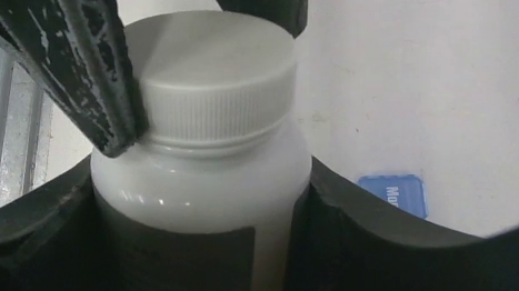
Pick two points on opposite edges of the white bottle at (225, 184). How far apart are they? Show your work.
Real span ≈ 4.6 cm
Edges: (95, 184), (307, 184)
Span in pixels = 307 - 95 = 212 px
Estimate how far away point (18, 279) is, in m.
0.064
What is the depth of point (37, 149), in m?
0.333
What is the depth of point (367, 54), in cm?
31.3
